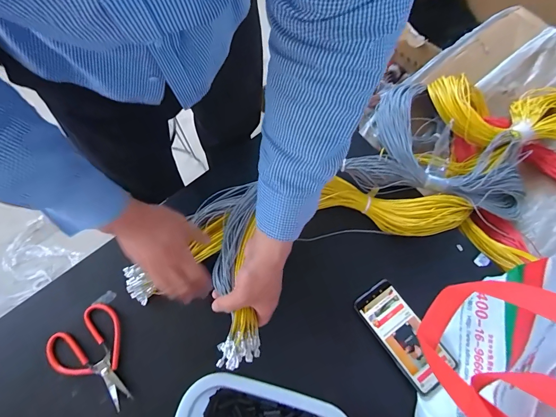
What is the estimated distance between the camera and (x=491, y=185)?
607mm

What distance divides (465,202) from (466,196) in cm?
1.2

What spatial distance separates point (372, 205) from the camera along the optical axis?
0.574 m

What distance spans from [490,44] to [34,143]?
91.3cm

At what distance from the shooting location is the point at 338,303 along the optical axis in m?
0.546

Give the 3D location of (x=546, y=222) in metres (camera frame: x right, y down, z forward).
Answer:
(0.530, 0.028, 0.635)

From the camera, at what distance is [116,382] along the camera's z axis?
1.602ft

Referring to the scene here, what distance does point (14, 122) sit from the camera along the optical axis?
0.314 metres

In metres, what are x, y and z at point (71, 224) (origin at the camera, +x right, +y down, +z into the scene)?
(-0.263, 0.020, 0.409)

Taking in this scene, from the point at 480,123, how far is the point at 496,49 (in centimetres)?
26.7

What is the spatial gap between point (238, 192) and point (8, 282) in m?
1.101

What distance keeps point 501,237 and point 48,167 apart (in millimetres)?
732

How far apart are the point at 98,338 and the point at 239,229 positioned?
285 mm

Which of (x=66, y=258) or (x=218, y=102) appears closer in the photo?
(x=218, y=102)

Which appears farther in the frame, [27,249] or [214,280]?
[27,249]

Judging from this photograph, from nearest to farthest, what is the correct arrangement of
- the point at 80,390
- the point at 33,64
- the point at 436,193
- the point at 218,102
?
the point at 33,64 → the point at 80,390 → the point at 436,193 → the point at 218,102

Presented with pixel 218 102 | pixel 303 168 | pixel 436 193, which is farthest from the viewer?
pixel 218 102

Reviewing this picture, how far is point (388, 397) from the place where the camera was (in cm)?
48.3

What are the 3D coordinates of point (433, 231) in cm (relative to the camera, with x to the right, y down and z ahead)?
(27.0, 3.9, 56.0)

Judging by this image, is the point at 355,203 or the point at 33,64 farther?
the point at 355,203

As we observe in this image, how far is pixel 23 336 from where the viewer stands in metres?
0.516

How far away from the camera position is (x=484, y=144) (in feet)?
2.071

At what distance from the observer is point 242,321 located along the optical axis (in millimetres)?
422
